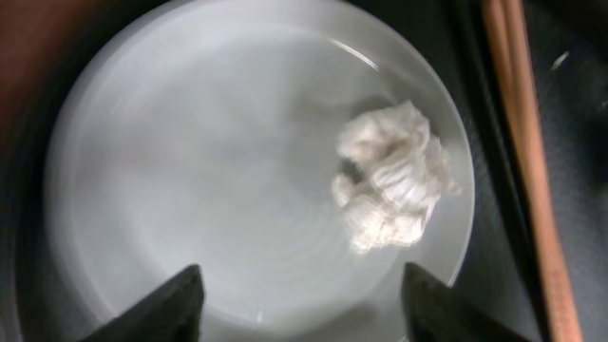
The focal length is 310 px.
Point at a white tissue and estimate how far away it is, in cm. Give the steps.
Position in the image: (387, 142)
Endpoints: (365, 113), (416, 241)
Size in pixels = √((416 - 365)² + (241 - 113)²) = 138 px
Actual size ≈ 6.9 cm
Distance from the camera = focal length · actual size / size in pixels = 310 · 6.9 / 138 = 15.5 cm
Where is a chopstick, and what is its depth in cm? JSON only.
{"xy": [509, 24], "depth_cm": 13.9}
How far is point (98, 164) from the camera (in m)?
0.14
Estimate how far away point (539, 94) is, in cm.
15.7
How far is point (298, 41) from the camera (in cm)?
14.4
